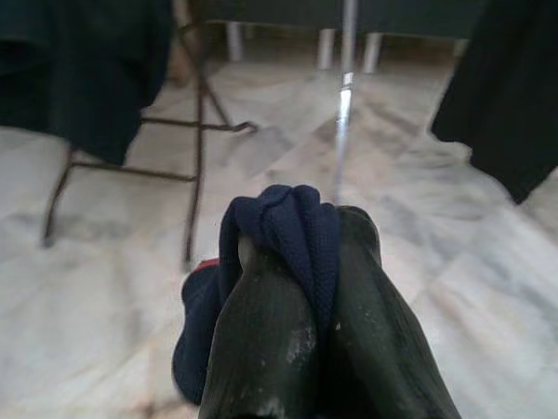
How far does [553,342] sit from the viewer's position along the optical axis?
818 mm

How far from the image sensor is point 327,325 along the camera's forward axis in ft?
0.194

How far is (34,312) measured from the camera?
2.777 feet

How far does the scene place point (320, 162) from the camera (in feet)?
3.967

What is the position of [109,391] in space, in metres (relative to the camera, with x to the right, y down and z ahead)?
(-0.341, 0.366, 0.741)

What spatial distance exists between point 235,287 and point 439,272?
3.169 feet

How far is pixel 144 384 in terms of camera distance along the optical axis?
74.9 centimetres

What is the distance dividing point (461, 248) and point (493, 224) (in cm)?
13.7

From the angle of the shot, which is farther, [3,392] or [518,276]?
[518,276]

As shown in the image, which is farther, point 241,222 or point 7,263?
point 7,263

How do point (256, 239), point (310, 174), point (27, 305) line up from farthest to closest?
point (310, 174), point (27, 305), point (256, 239)

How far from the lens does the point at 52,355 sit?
2.590 feet

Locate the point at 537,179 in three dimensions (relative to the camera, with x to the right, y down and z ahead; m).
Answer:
(0.643, -0.075, 0.930)

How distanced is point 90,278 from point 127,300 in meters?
0.119

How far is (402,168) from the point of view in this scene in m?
1.197

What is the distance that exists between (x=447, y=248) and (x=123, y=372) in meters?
0.829

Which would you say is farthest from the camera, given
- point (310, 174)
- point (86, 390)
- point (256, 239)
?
point (310, 174)

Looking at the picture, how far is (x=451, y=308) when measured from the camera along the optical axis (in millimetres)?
867

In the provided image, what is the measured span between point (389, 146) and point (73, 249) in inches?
39.74

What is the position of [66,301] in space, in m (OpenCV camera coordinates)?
(-0.496, 0.214, 0.862)

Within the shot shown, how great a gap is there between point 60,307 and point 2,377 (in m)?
0.166

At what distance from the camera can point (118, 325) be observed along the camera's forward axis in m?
0.827

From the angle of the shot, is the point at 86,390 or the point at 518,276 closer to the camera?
the point at 86,390
